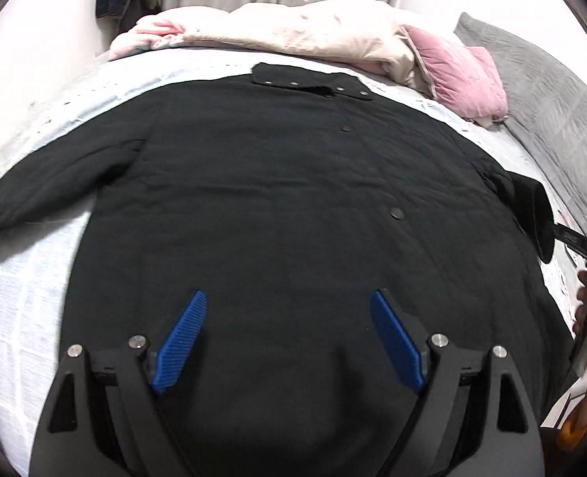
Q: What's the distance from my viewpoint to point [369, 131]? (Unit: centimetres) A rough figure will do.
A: 30
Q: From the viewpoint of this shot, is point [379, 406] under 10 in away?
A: yes
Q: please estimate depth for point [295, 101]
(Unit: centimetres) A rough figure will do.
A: 32
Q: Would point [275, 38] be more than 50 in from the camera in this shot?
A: no
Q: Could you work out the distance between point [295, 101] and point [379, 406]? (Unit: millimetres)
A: 375
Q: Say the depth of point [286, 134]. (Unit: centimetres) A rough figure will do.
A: 27
